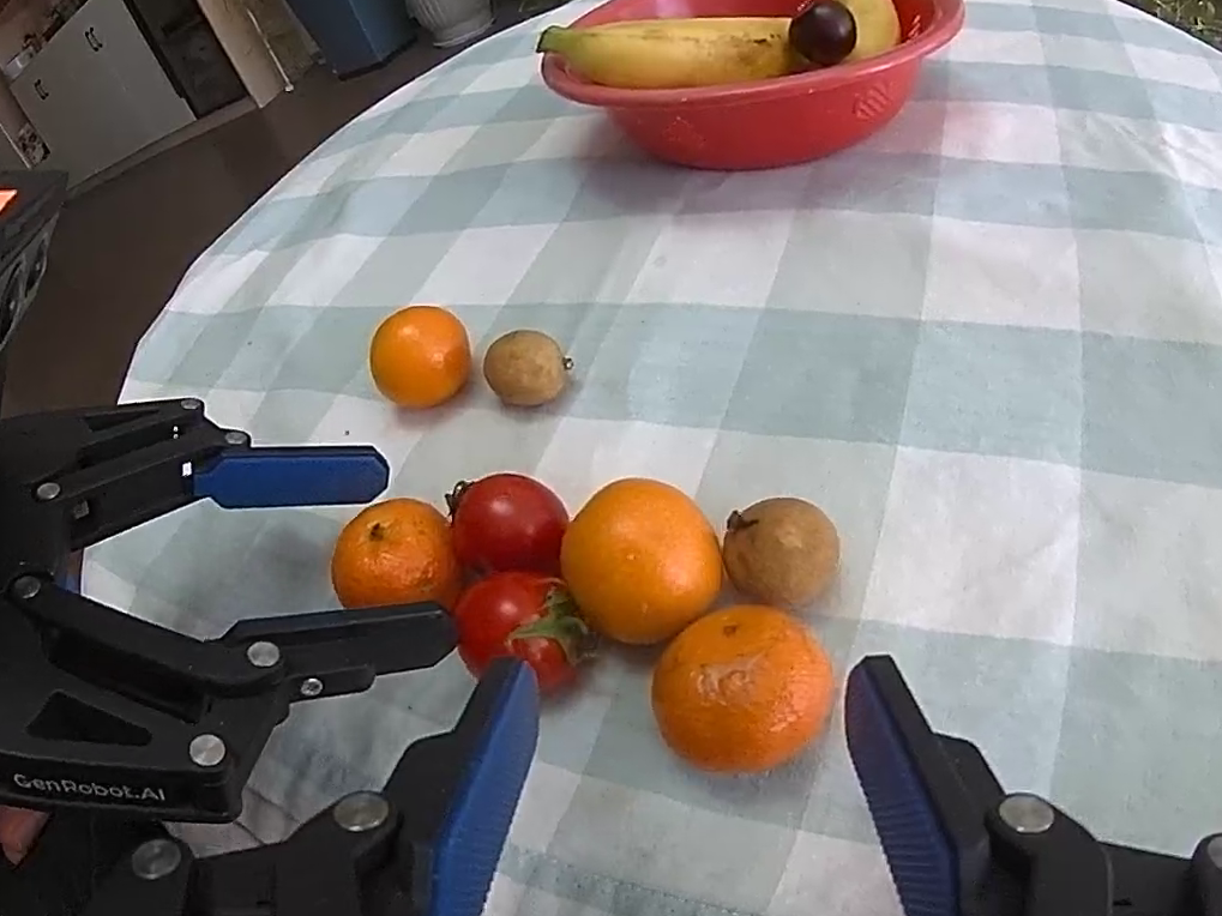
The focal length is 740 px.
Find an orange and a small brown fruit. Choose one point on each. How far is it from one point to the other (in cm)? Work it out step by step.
Orange: pixel (740, 689), depth ≈ 13.8 cm
Small brown fruit: pixel (780, 549), depth ≈ 16.4 cm
Gap in the image plane ≈ 2.7 cm
Depth gap = 16.4 − 13.8 = 2.6 cm
Distance = √(gap in the image plane² + depth gap²) = √(2.7² + 2.6²) = 3.7 cm
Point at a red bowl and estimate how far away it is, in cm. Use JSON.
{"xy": [806, 115], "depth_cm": 25.4}
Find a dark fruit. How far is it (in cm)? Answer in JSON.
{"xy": [826, 29], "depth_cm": 26.6}
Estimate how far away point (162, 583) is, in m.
0.237
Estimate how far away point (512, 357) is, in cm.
22.8
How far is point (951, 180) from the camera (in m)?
0.264
